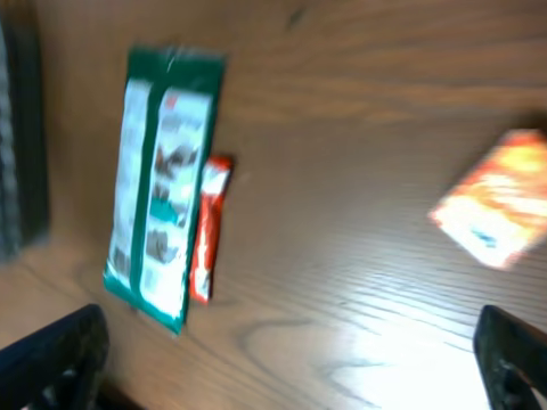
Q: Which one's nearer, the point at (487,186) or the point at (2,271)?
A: the point at (487,186)
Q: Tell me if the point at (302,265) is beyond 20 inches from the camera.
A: No.
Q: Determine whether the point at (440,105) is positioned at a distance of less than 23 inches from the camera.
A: Yes.
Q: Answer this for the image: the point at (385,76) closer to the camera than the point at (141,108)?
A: Yes.
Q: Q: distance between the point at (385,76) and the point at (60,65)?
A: 17.7 inches
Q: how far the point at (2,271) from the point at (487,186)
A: I'd say 30.9 inches.
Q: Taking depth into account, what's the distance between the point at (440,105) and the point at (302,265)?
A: Straight line: 6.8 inches.
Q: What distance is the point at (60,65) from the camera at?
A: Looks like 20.0 inches.
